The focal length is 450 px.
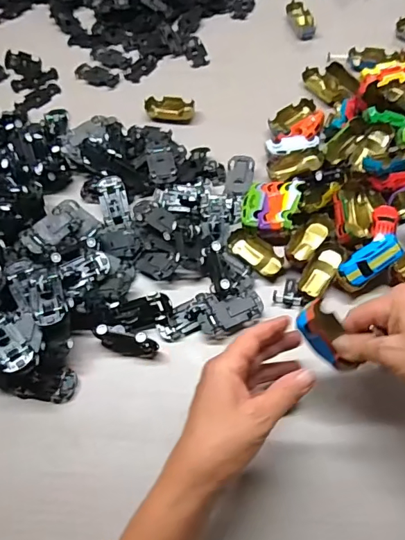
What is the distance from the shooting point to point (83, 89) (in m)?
0.657

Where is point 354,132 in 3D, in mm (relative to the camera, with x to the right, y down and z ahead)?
(184, -164, 546)

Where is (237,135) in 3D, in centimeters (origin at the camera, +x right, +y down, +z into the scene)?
(4.5, -16.5, 57.1)

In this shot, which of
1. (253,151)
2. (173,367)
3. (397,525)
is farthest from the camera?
(253,151)

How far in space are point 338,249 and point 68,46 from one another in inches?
20.25

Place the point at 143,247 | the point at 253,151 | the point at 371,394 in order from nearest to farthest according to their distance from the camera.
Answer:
the point at 371,394 < the point at 143,247 < the point at 253,151

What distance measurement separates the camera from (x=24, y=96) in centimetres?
66.2

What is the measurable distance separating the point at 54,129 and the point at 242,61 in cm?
27.4

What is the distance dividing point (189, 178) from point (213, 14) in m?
0.336

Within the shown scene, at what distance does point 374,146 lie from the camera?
1.736 feet

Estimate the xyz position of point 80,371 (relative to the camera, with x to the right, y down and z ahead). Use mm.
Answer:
(-117, 100, 439)

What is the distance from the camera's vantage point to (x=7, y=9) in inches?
30.45

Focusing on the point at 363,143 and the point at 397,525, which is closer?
the point at 397,525

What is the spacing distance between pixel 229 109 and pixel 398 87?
8.24 inches

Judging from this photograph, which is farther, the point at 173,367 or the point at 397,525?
the point at 173,367

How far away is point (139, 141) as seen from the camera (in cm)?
56.1

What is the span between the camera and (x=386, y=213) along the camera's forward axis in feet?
1.518

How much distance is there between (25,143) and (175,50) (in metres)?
0.270

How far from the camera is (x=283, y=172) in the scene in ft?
1.756

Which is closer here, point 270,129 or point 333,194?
point 333,194

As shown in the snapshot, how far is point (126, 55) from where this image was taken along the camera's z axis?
68.0cm

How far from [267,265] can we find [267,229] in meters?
0.038

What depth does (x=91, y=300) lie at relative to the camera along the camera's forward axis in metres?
0.446
